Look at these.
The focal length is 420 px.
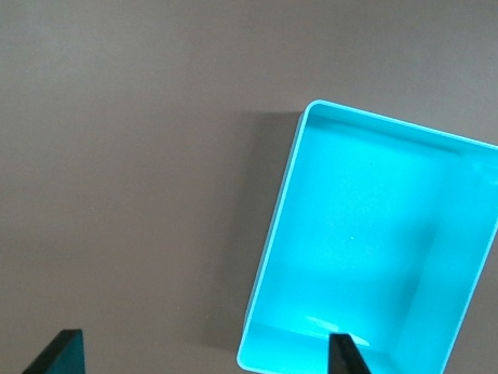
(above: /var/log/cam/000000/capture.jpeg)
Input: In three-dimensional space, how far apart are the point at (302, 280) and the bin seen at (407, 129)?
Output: Estimated: 242 millimeters.
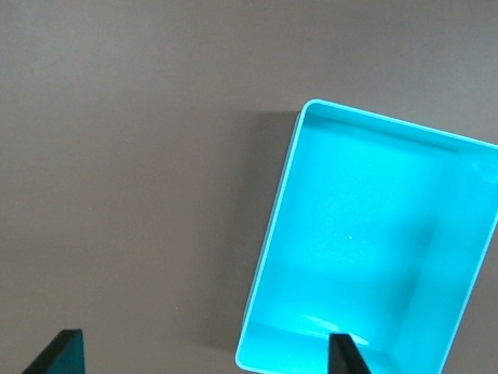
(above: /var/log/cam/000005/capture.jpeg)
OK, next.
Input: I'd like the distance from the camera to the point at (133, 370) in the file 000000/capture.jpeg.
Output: Roughly 595 millimeters from the viewpoint.
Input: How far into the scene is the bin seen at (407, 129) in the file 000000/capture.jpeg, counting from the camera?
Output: 485 millimeters or so.
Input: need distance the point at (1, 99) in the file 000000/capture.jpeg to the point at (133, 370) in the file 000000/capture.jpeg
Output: roughly 413 millimeters
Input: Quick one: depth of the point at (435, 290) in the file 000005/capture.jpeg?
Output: Its depth is about 533 millimeters.
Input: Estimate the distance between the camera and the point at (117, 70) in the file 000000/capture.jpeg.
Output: About 527 millimeters from the camera.
